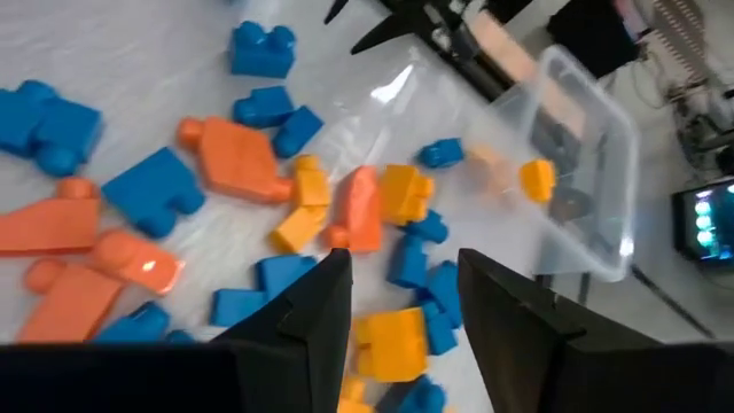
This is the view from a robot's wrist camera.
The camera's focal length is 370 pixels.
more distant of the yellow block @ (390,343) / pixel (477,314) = yellow block @ (390,343)
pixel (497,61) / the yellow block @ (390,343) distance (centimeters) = 51.9
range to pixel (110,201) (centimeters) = 29.9
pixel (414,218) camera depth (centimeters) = 41.8
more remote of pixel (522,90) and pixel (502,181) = pixel (522,90)
